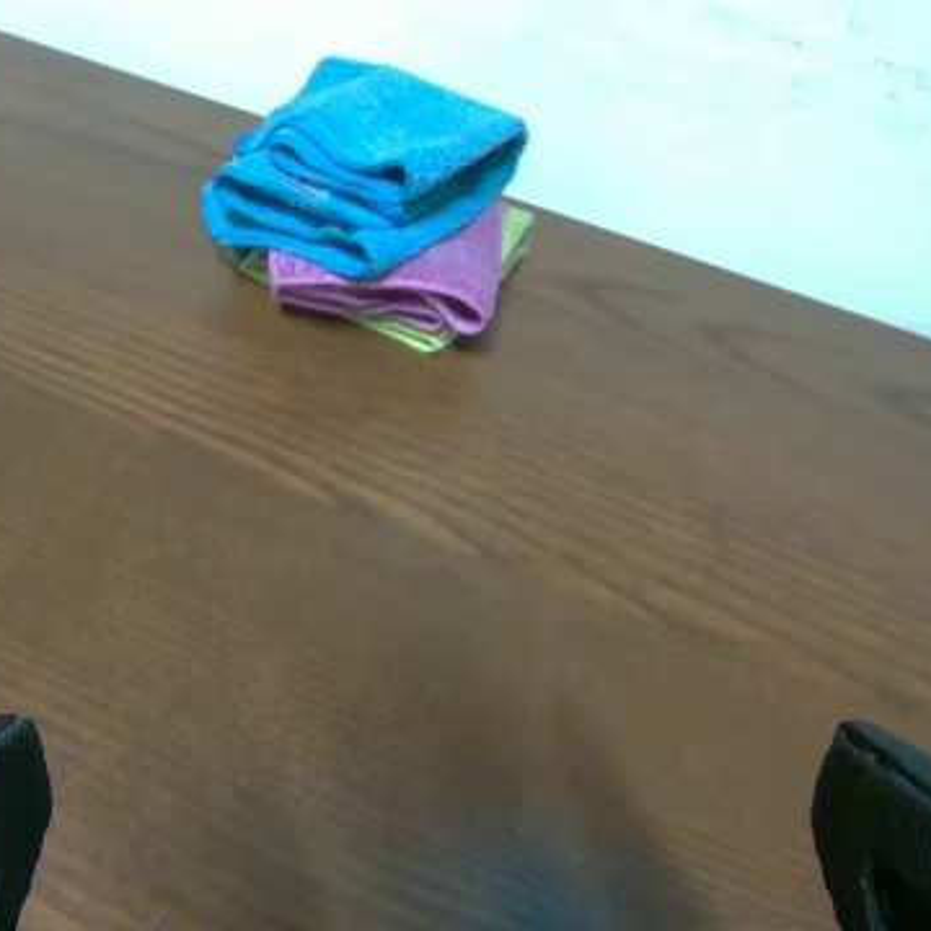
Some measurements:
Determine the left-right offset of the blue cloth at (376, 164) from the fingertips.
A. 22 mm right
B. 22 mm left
B
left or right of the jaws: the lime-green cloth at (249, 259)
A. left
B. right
A
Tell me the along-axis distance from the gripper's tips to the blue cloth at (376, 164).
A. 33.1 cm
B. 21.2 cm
A
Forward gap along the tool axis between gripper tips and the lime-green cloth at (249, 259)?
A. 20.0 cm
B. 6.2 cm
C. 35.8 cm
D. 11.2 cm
C
